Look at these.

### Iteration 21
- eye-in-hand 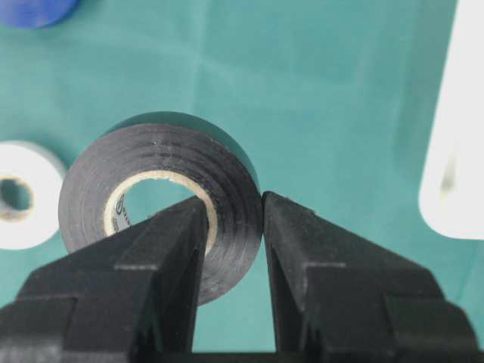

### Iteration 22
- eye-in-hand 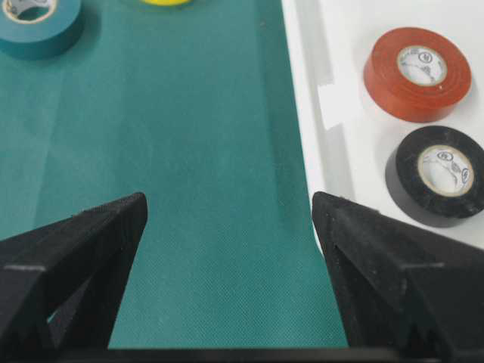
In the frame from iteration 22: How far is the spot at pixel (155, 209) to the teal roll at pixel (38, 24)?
152 mm
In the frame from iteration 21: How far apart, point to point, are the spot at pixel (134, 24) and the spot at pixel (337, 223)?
208 mm
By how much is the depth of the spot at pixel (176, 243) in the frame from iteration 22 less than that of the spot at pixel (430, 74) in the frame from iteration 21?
51 mm
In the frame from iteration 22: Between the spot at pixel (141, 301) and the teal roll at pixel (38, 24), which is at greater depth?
the teal roll at pixel (38, 24)
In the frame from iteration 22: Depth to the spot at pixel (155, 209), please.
303 mm
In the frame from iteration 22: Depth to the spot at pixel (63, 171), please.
307 mm
